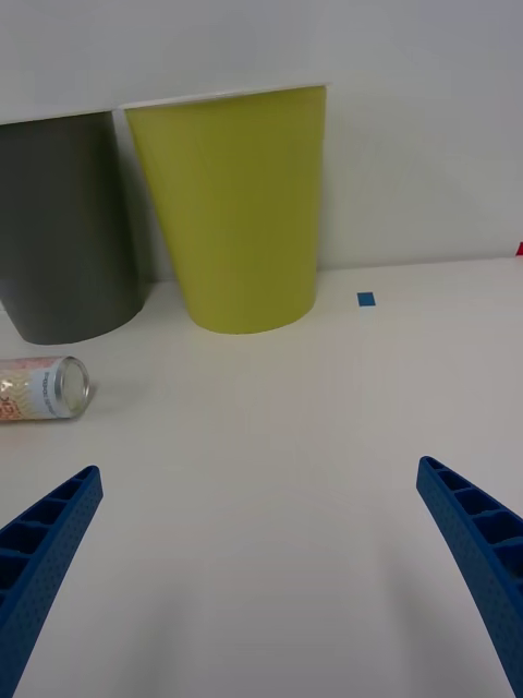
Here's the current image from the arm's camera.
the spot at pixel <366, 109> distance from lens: 50cm
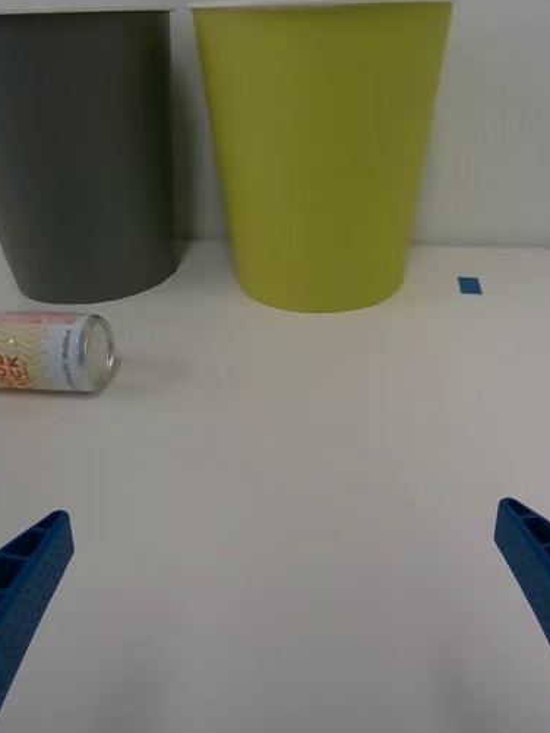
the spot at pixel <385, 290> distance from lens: 50cm
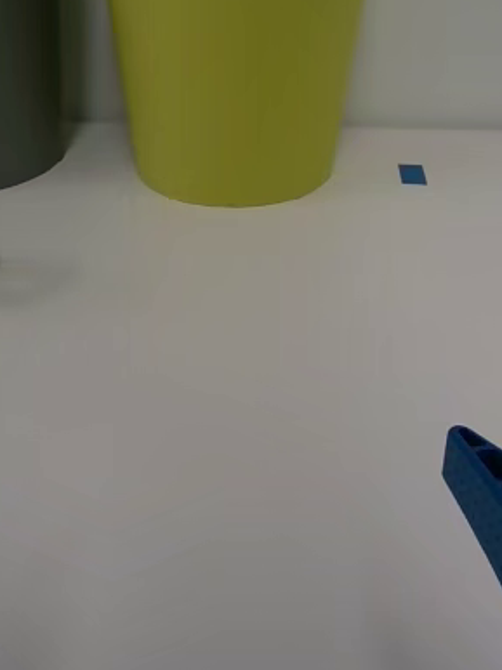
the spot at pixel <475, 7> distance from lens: 56cm
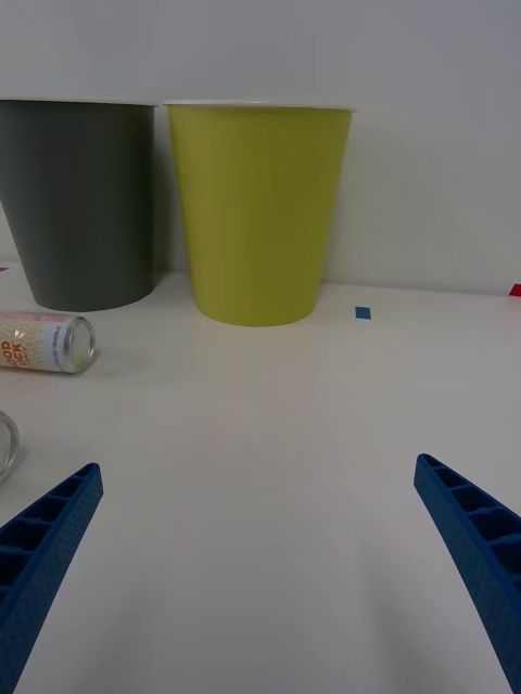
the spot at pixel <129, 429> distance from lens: 33cm
